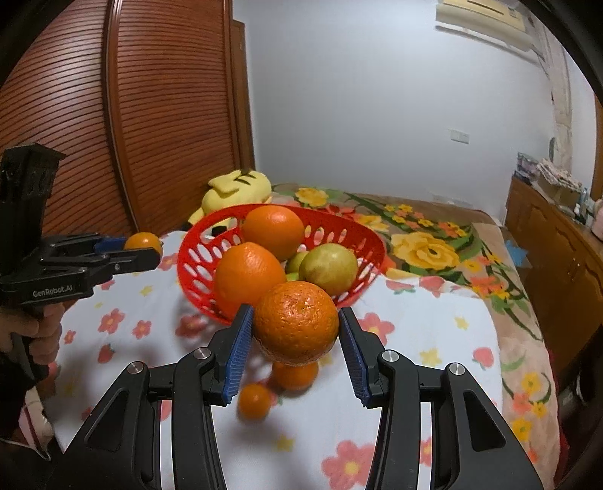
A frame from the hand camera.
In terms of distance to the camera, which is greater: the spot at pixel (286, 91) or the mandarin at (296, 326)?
the spot at pixel (286, 91)

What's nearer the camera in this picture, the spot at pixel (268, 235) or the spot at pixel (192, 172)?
the spot at pixel (268, 235)

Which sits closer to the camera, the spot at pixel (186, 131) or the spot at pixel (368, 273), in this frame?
the spot at pixel (368, 273)

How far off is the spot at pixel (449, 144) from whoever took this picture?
146.1 cm

